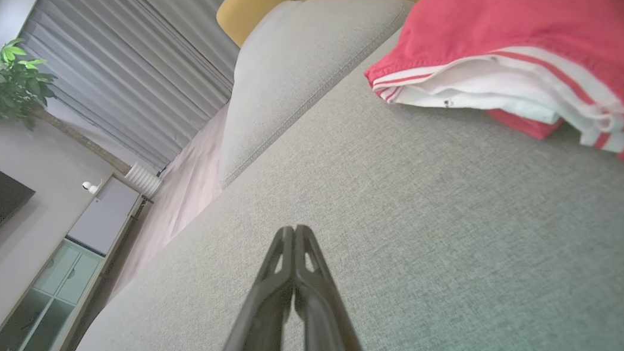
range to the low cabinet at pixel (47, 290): 1653 mm.
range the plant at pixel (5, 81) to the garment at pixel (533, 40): 3694 mm.
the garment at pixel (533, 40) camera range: 158 mm.
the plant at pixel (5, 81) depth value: 2411 mm.
